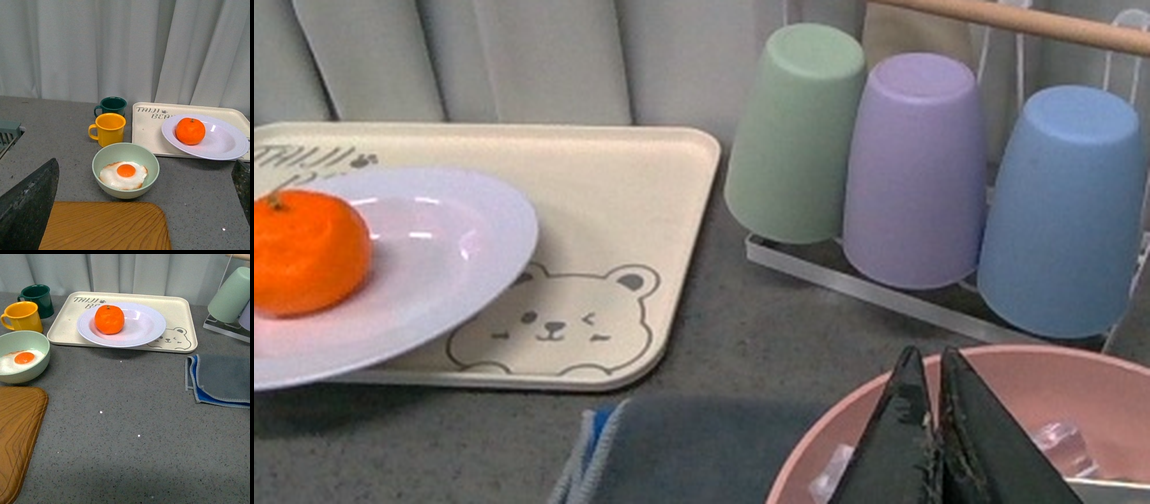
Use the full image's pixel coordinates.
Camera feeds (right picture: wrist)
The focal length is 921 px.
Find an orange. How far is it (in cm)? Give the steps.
Pixel: (294, 252)
Endpoints: (268, 197), (324, 310)
Size in the image = sqrt((324 - 268)**2 + (310 - 197)**2) = 126 px
Physical size ~ 7.3 cm
Depth = focal length * physical size / size in the image = 921 * 7.3 / 126 = 53.4 cm
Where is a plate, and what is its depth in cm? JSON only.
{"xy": [441, 260], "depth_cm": 57.0}
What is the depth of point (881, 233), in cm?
47.0
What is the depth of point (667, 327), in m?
0.518
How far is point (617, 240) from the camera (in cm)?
60.4
